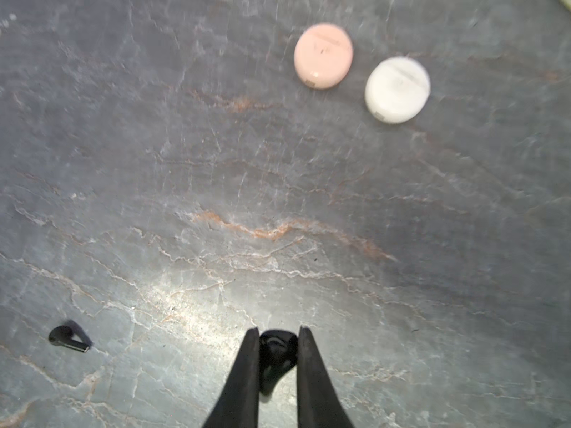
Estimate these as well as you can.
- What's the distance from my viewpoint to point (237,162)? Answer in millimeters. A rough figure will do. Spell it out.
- two hundred twelve millimetres
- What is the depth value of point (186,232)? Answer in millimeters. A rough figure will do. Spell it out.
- two hundred nine millimetres
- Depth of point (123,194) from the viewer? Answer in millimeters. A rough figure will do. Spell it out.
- two hundred twelve millimetres
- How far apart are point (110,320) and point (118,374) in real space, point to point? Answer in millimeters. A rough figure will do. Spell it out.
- forty-three millimetres
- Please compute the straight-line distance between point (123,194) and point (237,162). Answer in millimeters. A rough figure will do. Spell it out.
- one hundred eight millimetres
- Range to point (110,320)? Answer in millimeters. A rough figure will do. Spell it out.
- two hundred five millimetres
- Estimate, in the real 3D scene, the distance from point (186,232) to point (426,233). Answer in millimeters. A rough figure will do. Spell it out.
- two hundred four millimetres
